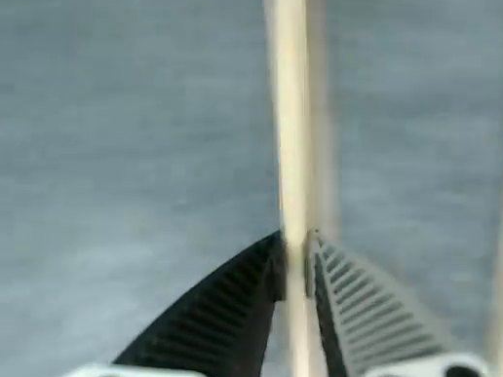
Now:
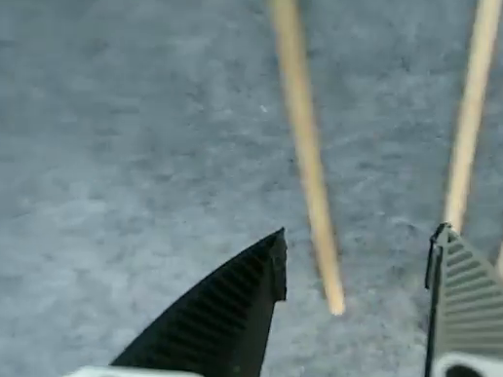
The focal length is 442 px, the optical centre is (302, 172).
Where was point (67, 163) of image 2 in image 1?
[88, 210]
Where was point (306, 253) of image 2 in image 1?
hidden
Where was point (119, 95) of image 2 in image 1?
[150, 138]
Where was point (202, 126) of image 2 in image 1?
[239, 172]
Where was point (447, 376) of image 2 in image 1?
on the gripper
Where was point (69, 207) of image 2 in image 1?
[87, 258]
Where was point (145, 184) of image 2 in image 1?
[173, 234]
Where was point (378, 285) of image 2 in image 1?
hidden
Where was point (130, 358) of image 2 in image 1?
on the gripper
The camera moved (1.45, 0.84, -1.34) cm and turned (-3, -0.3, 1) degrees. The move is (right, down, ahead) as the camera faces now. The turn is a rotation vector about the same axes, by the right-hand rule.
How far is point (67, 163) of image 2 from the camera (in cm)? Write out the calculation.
Match in image 1: (88, 210)
Lens distortion: small
Without the rotation = (88, 210) rotated by (3, 0.3, -1) degrees = (92, 190)
Parallax in y = 190 - 163 = 27 px
Pixels from centre = 190 - 172 = 18 px
Depth = (focal length * move down - pixels from centre * move ahead) / parallax = (442 * 0.84 - 18 * (-1.34)) / 27 = (371.28 - (-24.12)) / 27 = 395.4 / 27 = 14.6 cm
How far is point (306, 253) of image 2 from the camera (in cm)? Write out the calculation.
Match in image 1: hidden, so can't triangulate
Depth by eye: about 16.4 cm
